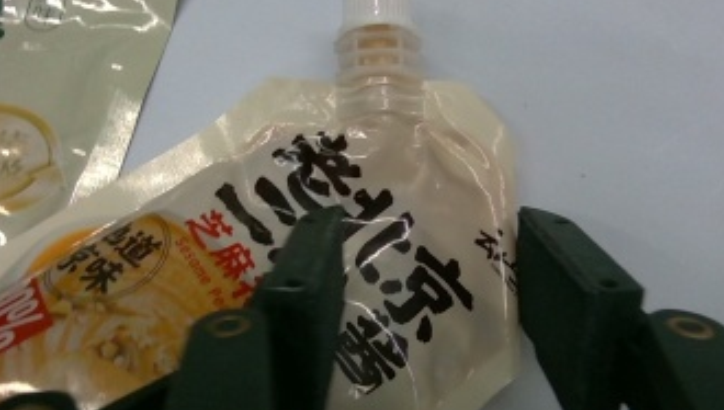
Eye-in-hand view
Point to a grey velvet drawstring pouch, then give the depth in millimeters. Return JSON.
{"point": null, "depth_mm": null}
Looking at this photo, what's the depth of the spot at pixel (106, 141)? [millimeters] Return JSON.
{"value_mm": 130}
Let me know the depth of the spot at pixel (424, 95). [millimeters] Return JSON.
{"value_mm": 105}
Which of the spot at pixel (284, 62) and the spouted pouch seen at (393, 275) is at the greater distance from the camera? Return JSON.
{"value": "spot at pixel (284, 62)"}
